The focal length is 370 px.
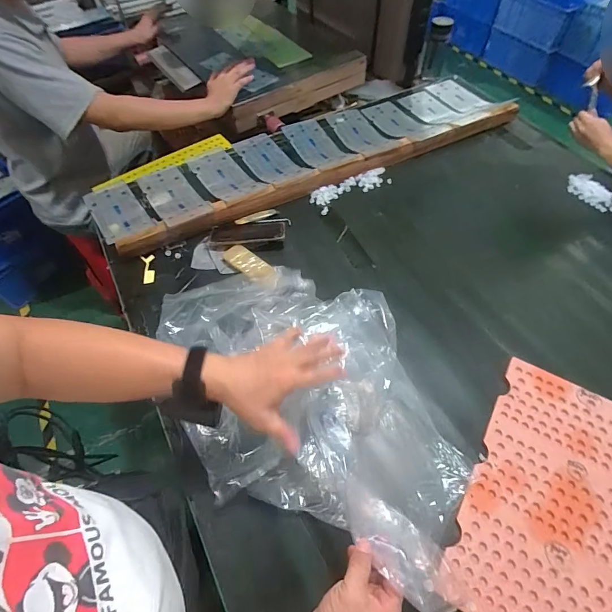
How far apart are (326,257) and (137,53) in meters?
1.067

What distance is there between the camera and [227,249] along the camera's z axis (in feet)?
2.499

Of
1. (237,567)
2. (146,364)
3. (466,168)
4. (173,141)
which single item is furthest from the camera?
(173,141)

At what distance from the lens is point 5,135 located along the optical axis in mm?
944

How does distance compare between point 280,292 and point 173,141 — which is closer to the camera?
point 280,292

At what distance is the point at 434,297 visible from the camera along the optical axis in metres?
0.705

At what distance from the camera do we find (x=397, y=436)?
54.6 cm

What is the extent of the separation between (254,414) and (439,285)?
460 millimetres

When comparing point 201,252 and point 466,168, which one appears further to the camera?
point 466,168

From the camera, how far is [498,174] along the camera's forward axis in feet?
2.892

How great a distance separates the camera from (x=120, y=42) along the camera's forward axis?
123.7 cm

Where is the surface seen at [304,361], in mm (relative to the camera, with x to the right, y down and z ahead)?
(-2, 67, 443)

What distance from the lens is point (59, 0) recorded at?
1514 millimetres

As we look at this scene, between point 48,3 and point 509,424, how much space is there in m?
2.146

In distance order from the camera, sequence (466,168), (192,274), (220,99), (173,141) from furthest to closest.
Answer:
1. (173,141)
2. (220,99)
3. (466,168)
4. (192,274)

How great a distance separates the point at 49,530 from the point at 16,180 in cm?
118.8

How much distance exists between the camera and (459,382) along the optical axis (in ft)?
2.049

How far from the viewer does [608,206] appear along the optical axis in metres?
0.822

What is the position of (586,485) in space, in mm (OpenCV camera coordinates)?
(397, 254, 523)

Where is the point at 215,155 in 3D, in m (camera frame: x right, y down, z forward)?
(-0.234, -0.392, 0.960)

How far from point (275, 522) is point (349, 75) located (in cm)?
115.7

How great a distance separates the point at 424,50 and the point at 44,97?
111.3cm
